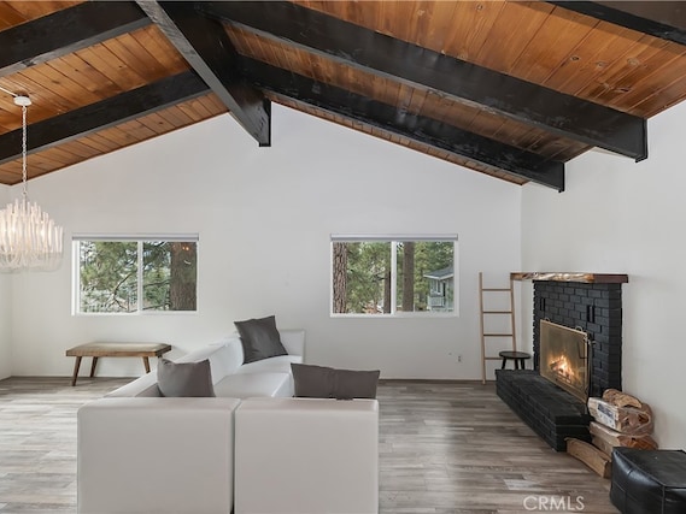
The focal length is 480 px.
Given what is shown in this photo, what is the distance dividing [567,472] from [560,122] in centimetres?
258

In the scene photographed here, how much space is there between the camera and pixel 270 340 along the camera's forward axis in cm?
564

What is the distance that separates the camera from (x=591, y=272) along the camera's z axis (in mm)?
4437

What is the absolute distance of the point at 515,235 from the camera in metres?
6.39

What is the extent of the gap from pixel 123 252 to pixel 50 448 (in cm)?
319

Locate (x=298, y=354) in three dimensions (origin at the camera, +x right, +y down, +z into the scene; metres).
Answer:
(-0.53, 1.17, 5.85)

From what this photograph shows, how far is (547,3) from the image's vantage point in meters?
2.35

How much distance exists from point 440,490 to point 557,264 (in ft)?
9.83

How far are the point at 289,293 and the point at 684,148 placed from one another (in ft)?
15.3

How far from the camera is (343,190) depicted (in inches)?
256

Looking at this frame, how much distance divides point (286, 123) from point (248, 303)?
2.48 metres

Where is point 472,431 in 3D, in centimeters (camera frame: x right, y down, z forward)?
(119, 161, 443)

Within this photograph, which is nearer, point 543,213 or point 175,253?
point 543,213

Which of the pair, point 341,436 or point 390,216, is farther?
point 390,216

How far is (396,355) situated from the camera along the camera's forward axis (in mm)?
6453

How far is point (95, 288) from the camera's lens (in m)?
6.78

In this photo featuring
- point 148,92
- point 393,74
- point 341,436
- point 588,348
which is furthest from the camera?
point 148,92

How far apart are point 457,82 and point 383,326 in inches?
148

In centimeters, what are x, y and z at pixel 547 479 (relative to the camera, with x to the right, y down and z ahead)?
(147, 160, 343)

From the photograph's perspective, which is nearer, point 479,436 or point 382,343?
point 479,436

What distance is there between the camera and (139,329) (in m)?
6.61

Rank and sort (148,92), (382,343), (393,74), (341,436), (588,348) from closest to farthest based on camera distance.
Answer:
1. (341,436)
2. (393,74)
3. (588,348)
4. (148,92)
5. (382,343)

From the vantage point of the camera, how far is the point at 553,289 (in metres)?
5.15
